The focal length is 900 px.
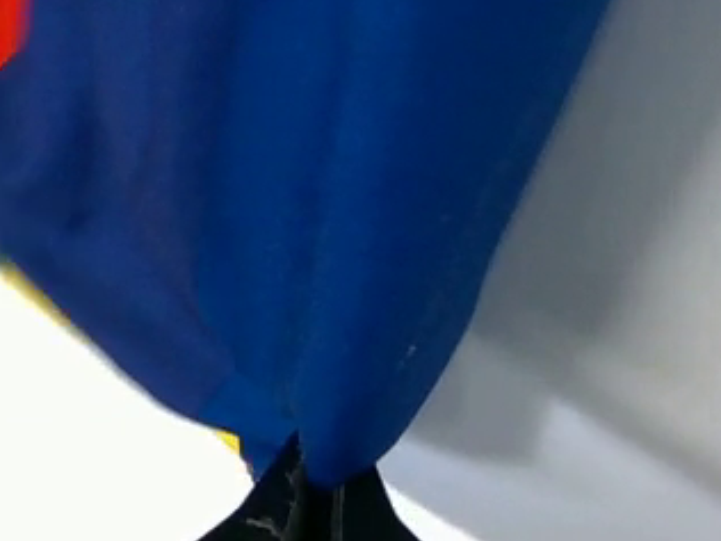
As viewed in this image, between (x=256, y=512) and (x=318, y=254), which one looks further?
(x=318, y=254)

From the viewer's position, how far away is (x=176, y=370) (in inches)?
6.14

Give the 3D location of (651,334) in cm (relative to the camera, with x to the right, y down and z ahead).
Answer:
(5.0, 1.1, 15.4)

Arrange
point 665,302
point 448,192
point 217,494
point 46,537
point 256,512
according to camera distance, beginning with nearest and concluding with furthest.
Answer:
point 256,512 < point 448,192 < point 665,302 < point 217,494 < point 46,537

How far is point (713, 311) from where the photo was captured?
5.81 inches

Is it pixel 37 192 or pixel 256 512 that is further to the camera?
pixel 37 192

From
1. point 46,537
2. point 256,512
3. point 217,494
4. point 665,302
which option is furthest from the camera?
point 46,537

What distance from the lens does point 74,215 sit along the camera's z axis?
6.37 inches

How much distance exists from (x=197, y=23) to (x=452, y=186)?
0.05m

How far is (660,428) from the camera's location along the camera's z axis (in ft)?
0.51

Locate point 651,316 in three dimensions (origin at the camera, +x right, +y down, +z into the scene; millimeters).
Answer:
(50, 8, 153)

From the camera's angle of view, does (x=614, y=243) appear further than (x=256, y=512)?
Yes

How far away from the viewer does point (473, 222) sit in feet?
0.44

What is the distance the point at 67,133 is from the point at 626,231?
0.10 meters

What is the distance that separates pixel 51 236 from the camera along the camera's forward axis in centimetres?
16.3

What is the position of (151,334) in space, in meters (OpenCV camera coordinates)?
(-0.037, 0.011, 0.157)

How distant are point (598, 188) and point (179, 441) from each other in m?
0.12

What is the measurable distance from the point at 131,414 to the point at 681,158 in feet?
0.48

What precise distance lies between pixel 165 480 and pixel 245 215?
0.346 ft

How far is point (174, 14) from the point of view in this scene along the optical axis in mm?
146

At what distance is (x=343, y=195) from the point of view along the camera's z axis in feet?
0.43

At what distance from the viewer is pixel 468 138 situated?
0.13m
